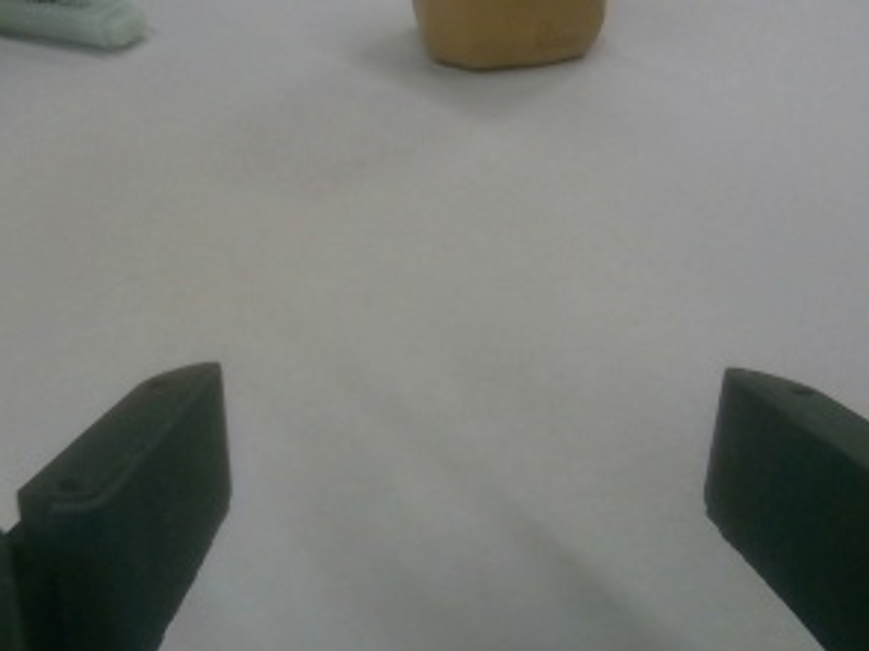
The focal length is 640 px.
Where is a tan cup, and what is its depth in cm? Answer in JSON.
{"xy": [481, 33], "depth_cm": 25.1}
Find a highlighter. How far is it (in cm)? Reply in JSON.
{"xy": [89, 30], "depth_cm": 28.4}
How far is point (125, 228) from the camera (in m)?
0.205
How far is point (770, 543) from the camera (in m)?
0.085
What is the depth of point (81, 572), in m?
0.064
